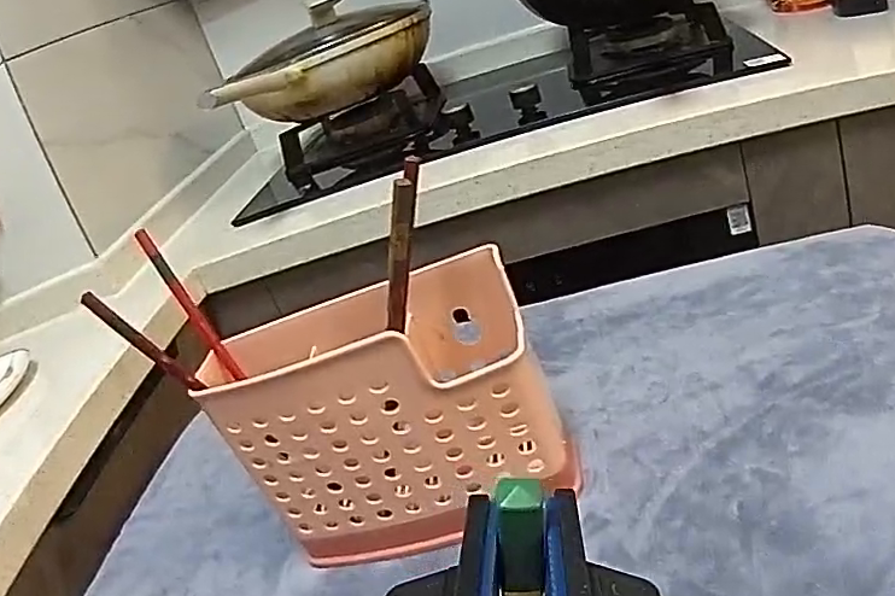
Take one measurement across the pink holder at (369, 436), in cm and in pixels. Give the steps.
Physical span ≈ 16.0 cm
Opposite edges: (336, 299), (430, 548)
Span in pixels = √((430 - 336)² + (548 - 299)²) = 266 px
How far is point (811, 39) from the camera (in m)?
0.916
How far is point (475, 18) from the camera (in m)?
1.272
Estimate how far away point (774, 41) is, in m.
0.954
